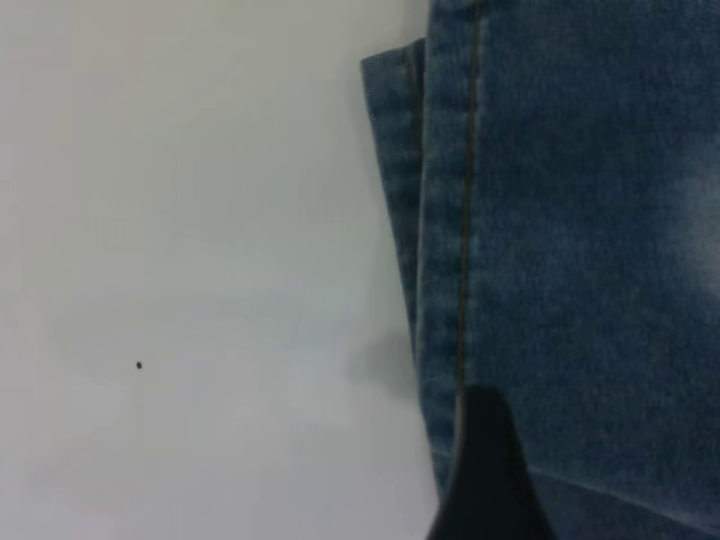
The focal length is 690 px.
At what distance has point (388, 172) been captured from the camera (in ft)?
0.72

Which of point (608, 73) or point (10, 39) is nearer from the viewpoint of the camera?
point (608, 73)

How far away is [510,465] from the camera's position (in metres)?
0.10

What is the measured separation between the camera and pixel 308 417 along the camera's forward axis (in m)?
0.23

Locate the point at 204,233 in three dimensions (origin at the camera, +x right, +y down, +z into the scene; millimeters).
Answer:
(-56, -15, 240)

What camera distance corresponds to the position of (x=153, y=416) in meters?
0.24

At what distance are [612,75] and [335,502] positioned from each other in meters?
0.15

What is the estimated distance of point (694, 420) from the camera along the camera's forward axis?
0.18 m

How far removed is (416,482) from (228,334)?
0.261 feet

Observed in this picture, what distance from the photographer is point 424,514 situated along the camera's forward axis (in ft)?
0.72

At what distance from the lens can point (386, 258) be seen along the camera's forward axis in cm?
22.4

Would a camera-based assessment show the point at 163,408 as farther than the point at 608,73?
Yes

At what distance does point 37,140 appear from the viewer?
0.841ft

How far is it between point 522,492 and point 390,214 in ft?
0.46

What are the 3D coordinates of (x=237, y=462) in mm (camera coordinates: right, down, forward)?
(-44, 63, 235)

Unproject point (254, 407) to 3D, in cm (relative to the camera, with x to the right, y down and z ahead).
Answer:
(-3.8, 4.4, 23.4)

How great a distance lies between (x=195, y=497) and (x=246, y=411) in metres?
0.04

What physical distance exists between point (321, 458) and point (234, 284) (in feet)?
0.21

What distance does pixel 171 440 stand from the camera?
0.24m

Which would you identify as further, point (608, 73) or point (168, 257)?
point (168, 257)
